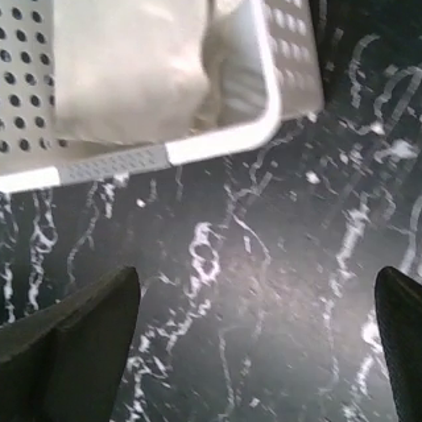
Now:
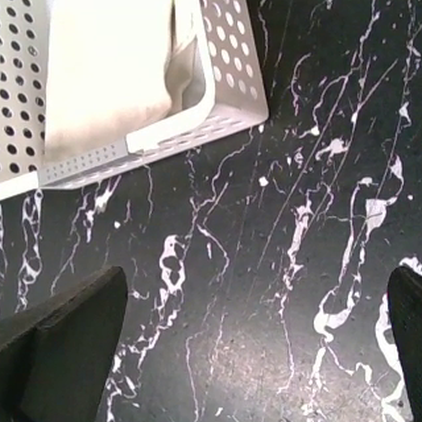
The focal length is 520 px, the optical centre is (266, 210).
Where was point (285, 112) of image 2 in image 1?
[341, 102]
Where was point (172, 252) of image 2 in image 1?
[204, 240]
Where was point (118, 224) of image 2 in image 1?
[141, 203]
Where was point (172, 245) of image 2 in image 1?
[204, 233]
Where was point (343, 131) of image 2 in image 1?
[411, 132]
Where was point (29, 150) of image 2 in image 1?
[39, 121]
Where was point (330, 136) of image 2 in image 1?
[394, 137]
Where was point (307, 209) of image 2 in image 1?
[363, 214]
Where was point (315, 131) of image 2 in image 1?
[378, 128]
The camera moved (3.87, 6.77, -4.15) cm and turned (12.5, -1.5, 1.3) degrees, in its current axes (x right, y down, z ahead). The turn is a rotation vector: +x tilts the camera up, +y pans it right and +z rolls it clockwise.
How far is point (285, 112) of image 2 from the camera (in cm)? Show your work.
Same point in image 1: (341, 102)
Lens distortion: small
Corrected for the turn = (341, 102) rotated by (-12.5, 1.5, -1.3) degrees = (352, 215)
Parallax in y = 215 − 112 = 103 px
Pixels from centre = 215 − 210 = 5 px
Depth = (focal length × move down − pixels from centre × move ahead) ÷ parallax = (520 × 6.77 − 5 × (-4.15)) ÷ 103 = (3520.4 − (-20.75)) ÷ 103 = 3541.15 ÷ 103 = 34.4 cm
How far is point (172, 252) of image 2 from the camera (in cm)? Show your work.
Same point in image 1: (204, 240)
Lens distortion: small
Corrected for the turn = (204, 240) rotated by (-12.5, 1.5, -1.3) degrees = (218, 358)
Parallax in y = 358 − 252 = 106 px
Pixels from centre = 358 − 210 = 148 px
Depth = (focal length × move down − pixels from centre × move ahead) ÷ parallax = (520 × 6.77 − 148 × (-4.15)) ÷ 106 = (3520.4 − (-614.2)) ÷ 106 = 4134.6 ÷ 106 = 39.0 cm
